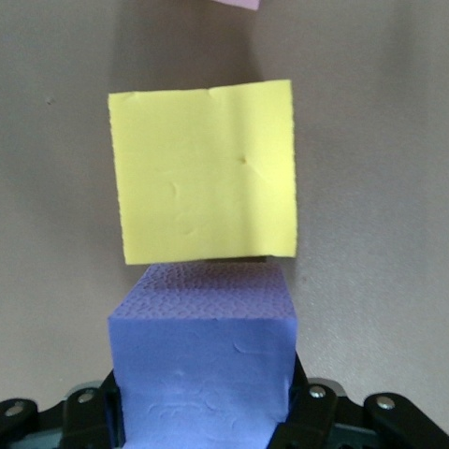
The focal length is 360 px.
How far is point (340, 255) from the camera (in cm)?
18.2
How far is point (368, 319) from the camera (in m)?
0.188
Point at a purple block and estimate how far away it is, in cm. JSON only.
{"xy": [202, 332], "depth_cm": 11.0}
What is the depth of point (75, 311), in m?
0.196
